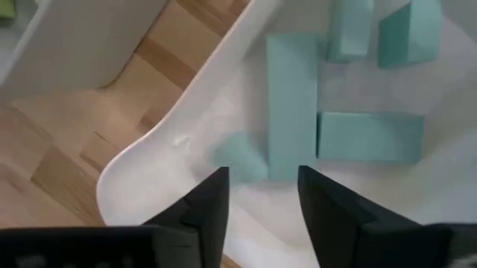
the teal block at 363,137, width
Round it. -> 3 cm
